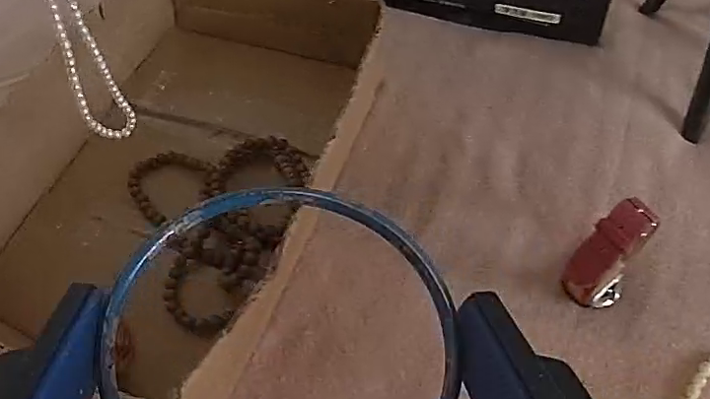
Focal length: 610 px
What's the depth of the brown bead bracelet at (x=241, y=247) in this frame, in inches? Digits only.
12.1
